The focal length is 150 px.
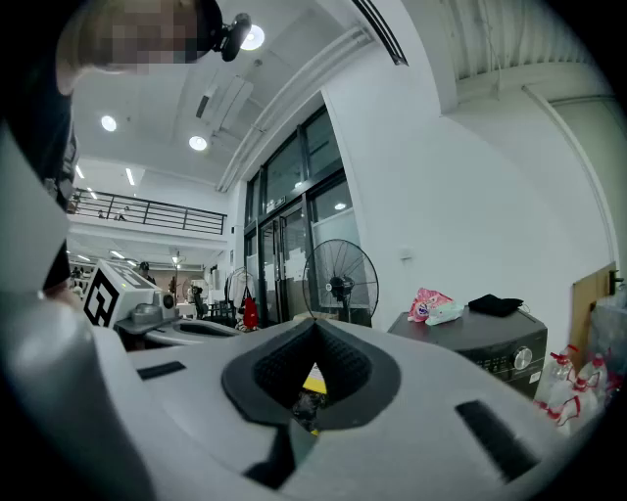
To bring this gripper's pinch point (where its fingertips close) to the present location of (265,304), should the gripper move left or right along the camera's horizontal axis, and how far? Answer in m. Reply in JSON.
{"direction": "left", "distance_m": 1.044}

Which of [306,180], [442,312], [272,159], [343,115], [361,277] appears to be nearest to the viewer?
[442,312]

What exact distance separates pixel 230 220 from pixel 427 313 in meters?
4.852

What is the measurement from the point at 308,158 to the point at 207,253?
13.846 feet

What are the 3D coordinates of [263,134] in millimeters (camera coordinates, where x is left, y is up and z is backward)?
(1343, 2925, -3174)

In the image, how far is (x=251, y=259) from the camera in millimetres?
3533

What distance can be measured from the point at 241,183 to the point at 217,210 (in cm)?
120.9

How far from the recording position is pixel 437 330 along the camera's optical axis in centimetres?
45.0

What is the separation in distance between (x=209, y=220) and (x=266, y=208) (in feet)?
8.186

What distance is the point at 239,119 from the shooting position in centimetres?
277.9

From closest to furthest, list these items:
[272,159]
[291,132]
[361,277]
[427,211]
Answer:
[427,211]
[361,277]
[291,132]
[272,159]

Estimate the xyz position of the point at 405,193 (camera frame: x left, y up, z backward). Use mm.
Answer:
(-780, 467, -1123)

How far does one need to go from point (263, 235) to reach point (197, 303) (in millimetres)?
2062

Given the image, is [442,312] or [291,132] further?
[291,132]

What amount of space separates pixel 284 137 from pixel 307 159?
1273 millimetres

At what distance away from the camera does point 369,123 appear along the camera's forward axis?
1.362 meters

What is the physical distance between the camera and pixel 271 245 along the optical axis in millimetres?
2982

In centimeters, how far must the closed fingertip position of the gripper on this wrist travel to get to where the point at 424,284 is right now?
124.7

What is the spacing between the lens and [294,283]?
2.471 m

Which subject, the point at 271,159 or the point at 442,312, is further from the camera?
the point at 271,159

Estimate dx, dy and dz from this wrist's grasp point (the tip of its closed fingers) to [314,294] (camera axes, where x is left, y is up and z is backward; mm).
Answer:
(-8, -623, -1964)

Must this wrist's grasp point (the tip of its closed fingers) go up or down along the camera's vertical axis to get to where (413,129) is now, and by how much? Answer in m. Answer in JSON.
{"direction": "up", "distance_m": 1.184}

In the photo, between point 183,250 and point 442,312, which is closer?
point 442,312

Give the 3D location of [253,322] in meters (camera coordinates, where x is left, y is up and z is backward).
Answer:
(1.280, -1.567, -2.750)

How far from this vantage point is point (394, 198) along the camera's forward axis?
1190 millimetres

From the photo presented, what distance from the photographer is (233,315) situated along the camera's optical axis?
292.4 centimetres

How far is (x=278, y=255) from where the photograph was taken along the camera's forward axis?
8.955 ft
